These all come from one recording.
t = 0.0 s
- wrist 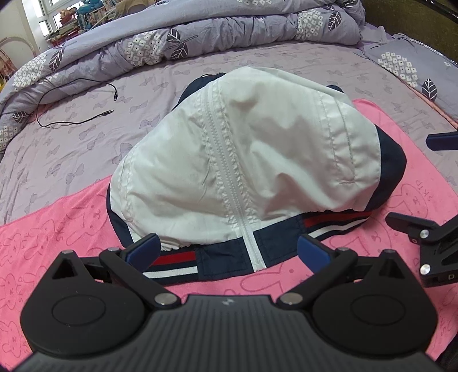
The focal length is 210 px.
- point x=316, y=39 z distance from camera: 0.693 m
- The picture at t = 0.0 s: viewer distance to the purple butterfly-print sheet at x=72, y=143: 0.445 m
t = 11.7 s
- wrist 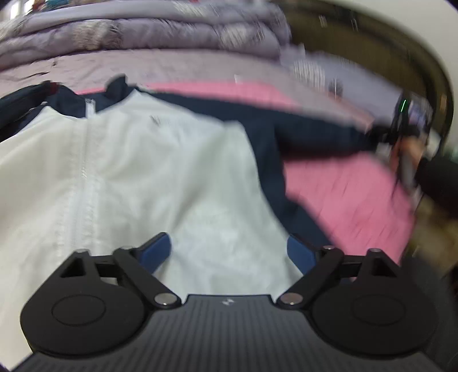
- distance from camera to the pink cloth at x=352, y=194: 0.290 m
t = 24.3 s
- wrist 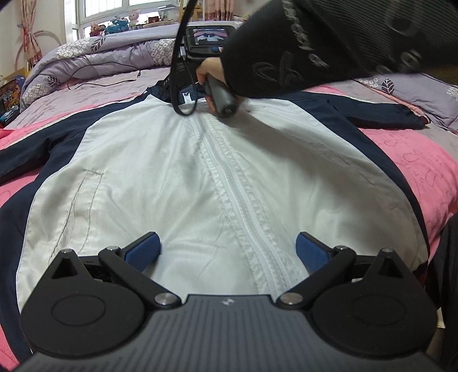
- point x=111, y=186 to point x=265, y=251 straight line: 0.140 m
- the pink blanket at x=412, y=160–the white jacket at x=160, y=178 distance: 0.361 m
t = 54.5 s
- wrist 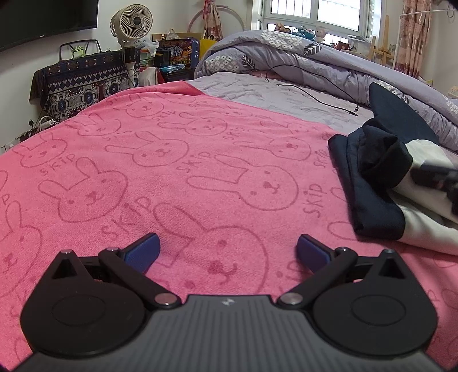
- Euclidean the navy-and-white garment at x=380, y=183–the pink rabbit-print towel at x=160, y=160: 0.232 m
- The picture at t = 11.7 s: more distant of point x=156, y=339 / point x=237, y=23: point x=237, y=23
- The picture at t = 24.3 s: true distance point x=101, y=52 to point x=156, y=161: 0.955 m
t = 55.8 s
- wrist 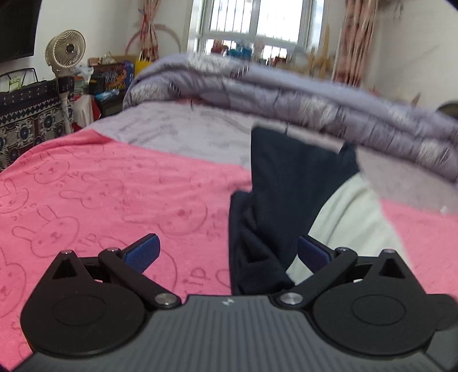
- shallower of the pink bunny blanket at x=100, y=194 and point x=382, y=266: point x=382, y=266
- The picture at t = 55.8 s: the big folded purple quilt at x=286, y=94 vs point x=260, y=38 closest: the big folded purple quilt at x=286, y=94
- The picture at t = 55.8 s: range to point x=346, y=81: 1.744 m
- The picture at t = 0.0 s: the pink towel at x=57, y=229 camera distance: 0.291 m
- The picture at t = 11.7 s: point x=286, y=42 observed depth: 1.000 m
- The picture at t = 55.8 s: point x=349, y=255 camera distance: 0.084 m
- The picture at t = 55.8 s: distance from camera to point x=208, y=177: 0.363 m
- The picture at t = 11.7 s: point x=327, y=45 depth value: 0.954 m
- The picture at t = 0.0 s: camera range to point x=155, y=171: 0.243 m
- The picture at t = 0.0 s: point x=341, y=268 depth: 0.076 m
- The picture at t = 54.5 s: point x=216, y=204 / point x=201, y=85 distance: 0.524 m
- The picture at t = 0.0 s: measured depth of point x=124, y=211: 0.255 m
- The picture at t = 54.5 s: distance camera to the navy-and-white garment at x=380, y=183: 0.172 m
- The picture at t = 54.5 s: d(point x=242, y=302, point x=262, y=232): 0.099 m
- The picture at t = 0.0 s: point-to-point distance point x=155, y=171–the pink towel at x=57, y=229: 0.251 m
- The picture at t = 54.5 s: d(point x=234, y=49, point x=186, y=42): 1.088 m
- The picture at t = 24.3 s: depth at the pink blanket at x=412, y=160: 0.249 m
